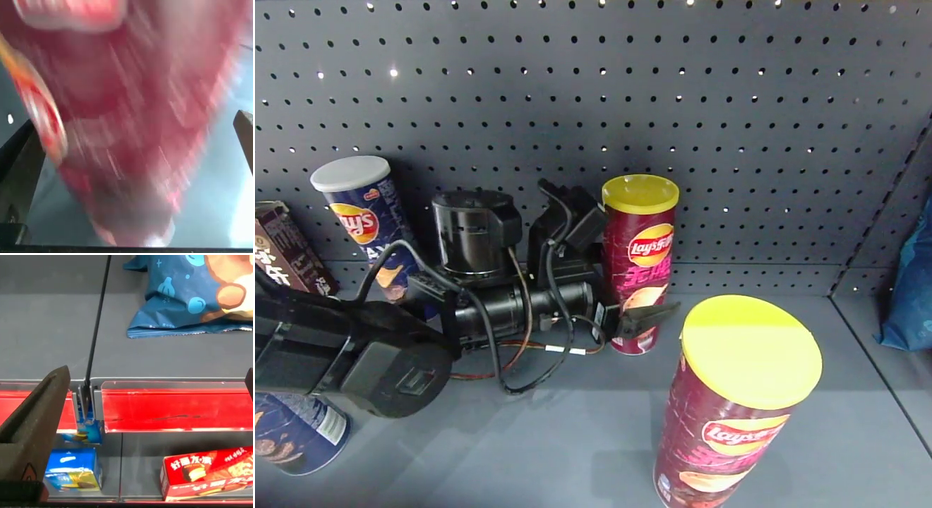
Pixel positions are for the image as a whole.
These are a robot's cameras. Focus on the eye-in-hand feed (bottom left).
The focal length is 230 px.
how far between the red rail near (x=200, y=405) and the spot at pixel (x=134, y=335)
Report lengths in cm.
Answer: 9.2 cm
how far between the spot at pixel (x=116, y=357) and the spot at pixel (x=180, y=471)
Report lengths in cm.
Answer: 33.0 cm
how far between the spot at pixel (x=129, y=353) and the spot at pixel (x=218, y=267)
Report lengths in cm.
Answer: 10.3 cm
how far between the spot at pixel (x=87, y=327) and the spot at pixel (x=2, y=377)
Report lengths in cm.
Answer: 9.2 cm
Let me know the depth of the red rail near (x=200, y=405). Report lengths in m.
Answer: 0.189 m
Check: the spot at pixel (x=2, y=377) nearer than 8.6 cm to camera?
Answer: No
